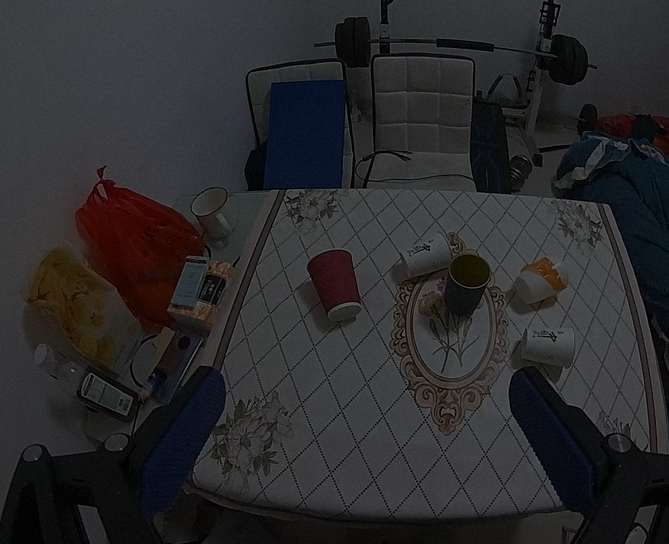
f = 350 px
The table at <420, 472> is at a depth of 47 centimeters.
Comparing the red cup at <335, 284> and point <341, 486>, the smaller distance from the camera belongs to point <341, 486>.
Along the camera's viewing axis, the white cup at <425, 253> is 63 centimeters out.
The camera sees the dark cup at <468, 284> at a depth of 57 centimeters.
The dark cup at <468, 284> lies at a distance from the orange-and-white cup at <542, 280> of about 15 centimeters.
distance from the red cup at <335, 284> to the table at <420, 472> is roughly 35 centimeters
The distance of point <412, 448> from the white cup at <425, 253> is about 35 centimeters.
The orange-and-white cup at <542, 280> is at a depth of 55 centimeters.
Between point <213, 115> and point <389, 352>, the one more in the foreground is point <389, 352>.
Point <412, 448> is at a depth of 49 centimeters.
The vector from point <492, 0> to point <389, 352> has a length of 227 centimeters.
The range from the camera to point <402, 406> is 54 centimeters.
